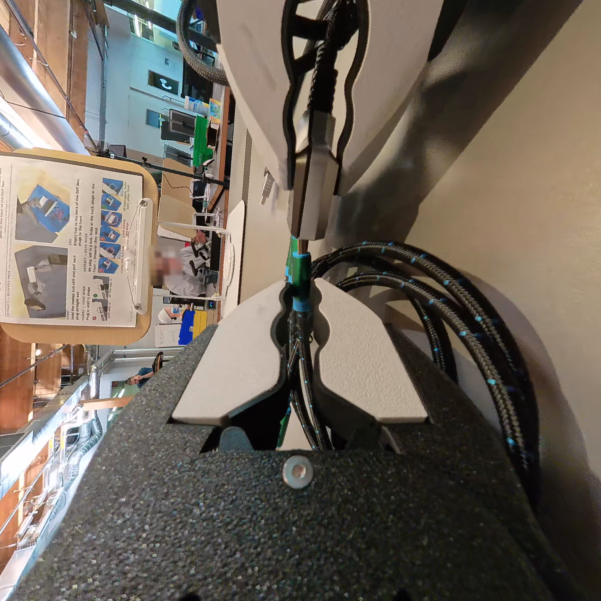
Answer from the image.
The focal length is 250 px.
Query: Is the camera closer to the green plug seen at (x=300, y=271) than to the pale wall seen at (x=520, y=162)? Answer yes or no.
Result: no
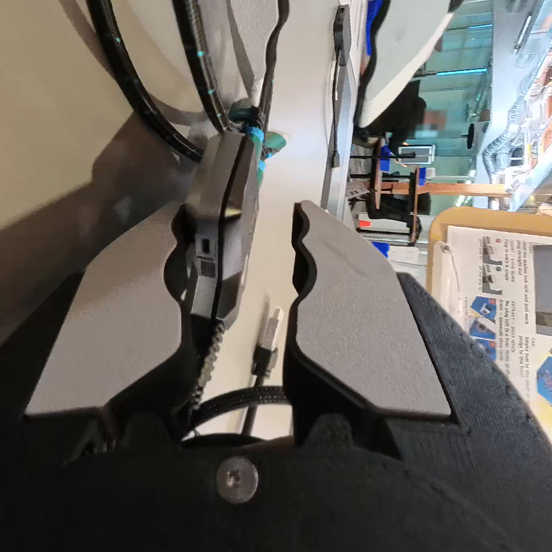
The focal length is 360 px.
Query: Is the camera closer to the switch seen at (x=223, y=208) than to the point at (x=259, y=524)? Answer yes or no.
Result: no
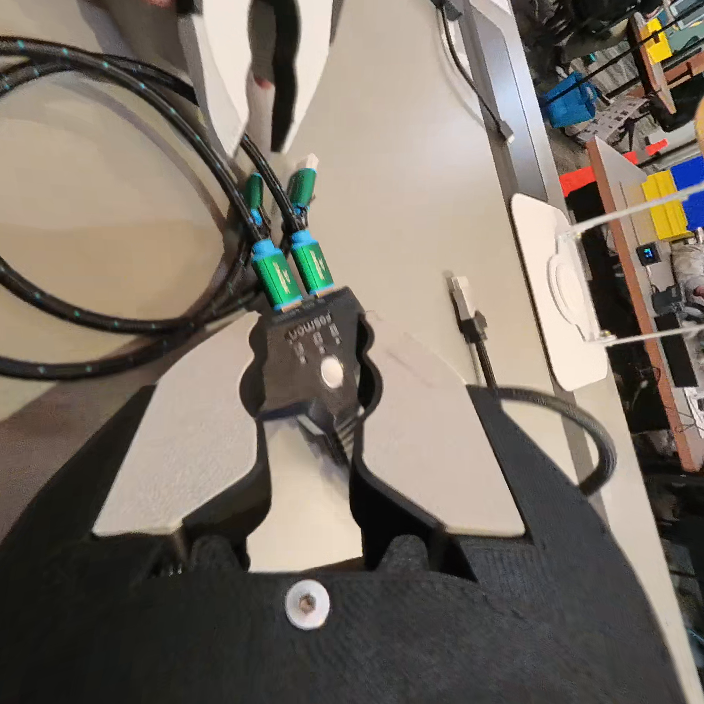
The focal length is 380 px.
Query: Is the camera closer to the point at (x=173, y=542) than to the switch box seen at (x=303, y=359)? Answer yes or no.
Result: yes
